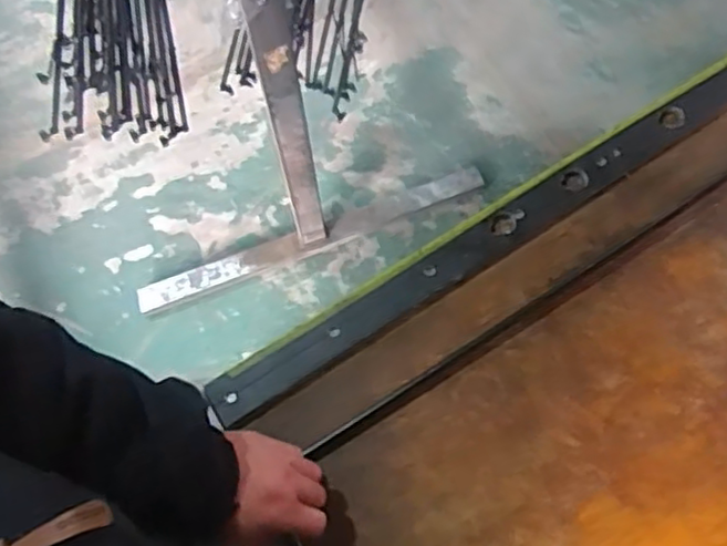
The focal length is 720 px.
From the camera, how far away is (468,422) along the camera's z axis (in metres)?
0.720

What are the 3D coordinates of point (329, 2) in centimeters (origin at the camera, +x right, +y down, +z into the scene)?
(-6.2, -48.3, 125.7)

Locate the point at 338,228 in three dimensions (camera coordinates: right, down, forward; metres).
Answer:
(-0.056, -0.099, 1.588)

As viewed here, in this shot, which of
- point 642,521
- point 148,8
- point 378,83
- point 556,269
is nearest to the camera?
point 642,521

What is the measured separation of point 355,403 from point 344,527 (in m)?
0.112

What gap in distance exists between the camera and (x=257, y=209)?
161.9cm

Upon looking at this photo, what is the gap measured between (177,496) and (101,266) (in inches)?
44.81

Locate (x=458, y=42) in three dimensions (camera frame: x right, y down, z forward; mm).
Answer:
(239, -580, 1767)

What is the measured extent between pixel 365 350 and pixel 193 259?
90.9 centimetres

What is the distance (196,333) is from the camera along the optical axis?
1535 millimetres

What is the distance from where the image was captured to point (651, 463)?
2.315 feet

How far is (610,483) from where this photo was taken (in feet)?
2.299

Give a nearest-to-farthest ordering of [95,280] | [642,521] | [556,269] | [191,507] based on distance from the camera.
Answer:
[191,507] < [642,521] < [556,269] < [95,280]

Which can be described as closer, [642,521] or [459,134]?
[642,521]

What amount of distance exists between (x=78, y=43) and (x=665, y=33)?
55.97 inches

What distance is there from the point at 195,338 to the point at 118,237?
289 millimetres

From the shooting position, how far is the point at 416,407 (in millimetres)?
724

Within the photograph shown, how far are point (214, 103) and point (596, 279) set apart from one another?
119.6 centimetres

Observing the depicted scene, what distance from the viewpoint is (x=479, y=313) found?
75.0 centimetres

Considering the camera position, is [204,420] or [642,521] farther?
[642,521]

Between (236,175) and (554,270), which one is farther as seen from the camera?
(236,175)

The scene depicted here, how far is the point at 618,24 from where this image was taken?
179.5 centimetres

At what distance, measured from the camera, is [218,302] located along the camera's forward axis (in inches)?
60.89
